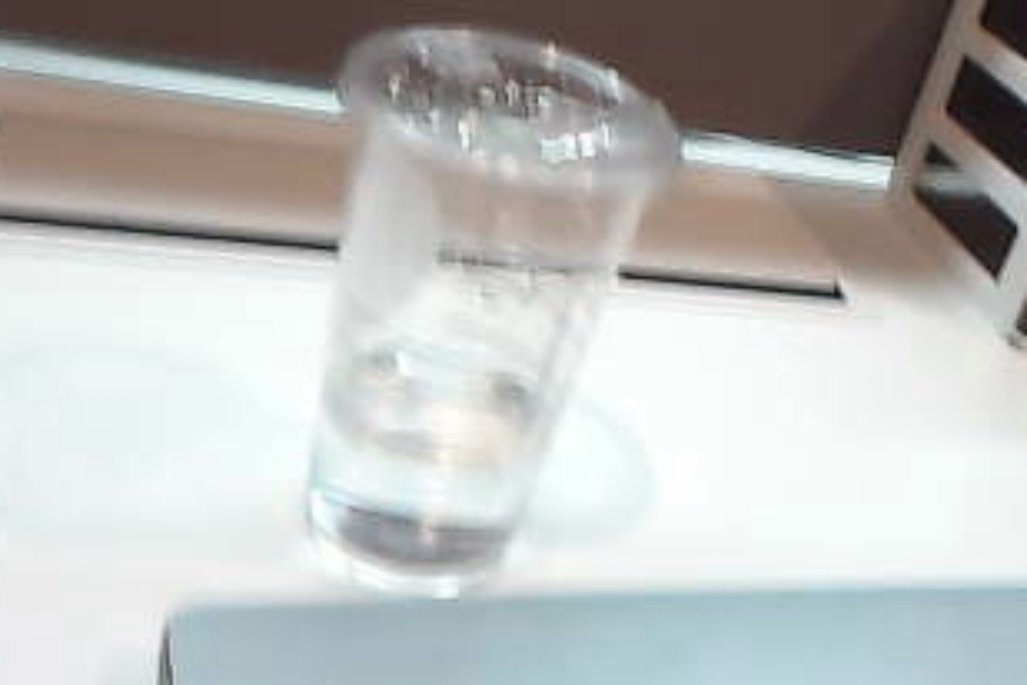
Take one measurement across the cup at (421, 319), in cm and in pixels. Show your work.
True span ≈ 16.0 cm
Opposite edges: (325, 541), (541, 44)
Span in pixels = √((541 − 325)² + (541 − 44)²) = 542 px
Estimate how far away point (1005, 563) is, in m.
0.542
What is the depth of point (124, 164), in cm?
62.3
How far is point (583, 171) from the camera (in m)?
0.384
